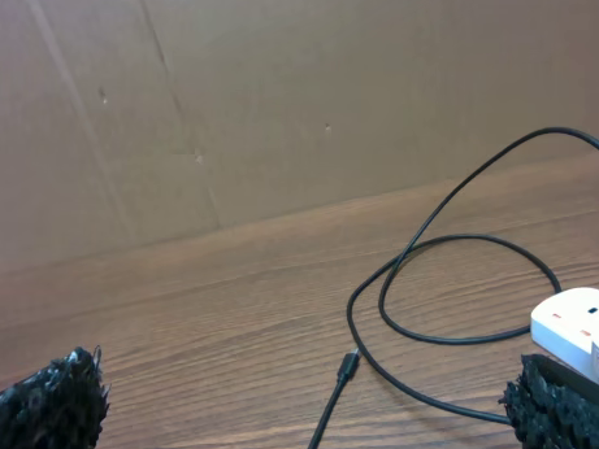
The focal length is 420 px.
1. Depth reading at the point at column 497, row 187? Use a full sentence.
Looking through the camera, the point at column 497, row 187 is about 55.8 centimeters away.
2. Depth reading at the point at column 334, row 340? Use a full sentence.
Looking through the camera, the point at column 334, row 340 is about 37.4 centimeters away.
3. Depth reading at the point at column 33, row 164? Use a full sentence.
Looking through the camera, the point at column 33, row 164 is about 64.0 centimeters away.
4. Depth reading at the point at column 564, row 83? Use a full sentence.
Looking through the camera, the point at column 564, row 83 is about 56.2 centimeters away.
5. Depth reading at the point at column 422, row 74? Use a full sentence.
Looking through the camera, the point at column 422, row 74 is about 56.5 centimeters away.
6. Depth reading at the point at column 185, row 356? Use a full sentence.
Looking through the camera, the point at column 185, row 356 is about 41.0 centimeters away.
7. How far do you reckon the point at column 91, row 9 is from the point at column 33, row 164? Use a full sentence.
The point at column 33, row 164 lies at a distance from the point at column 91, row 9 of about 24.5 centimeters.
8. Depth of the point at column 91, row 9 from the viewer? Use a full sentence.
The point at column 91, row 9 appears at a camera distance of 54.9 centimeters.
